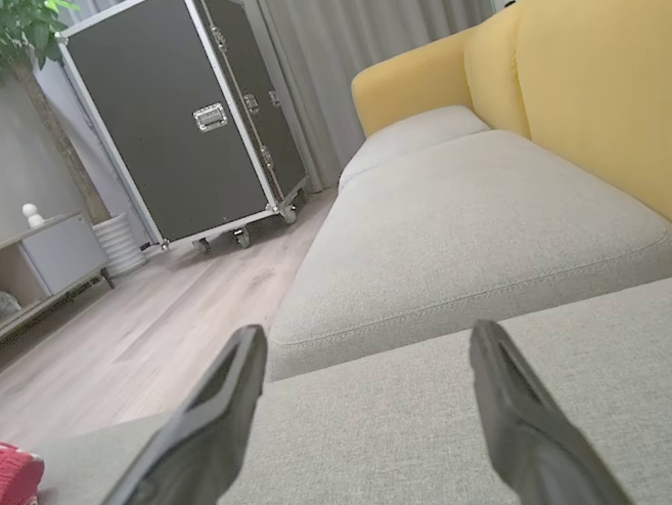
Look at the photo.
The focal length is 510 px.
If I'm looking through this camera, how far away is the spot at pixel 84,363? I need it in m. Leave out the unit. 1.96
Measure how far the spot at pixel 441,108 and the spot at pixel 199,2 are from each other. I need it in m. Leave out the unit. 1.25
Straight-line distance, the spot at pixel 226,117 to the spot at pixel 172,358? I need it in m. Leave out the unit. 1.38
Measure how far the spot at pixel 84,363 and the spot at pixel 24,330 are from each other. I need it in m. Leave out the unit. 1.22
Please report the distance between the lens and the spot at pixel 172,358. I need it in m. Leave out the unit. 1.69
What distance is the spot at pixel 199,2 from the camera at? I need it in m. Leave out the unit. 2.51
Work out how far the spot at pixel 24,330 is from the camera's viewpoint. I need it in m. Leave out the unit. 2.89
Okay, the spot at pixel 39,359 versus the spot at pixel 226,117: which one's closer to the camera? spot at pixel 39,359
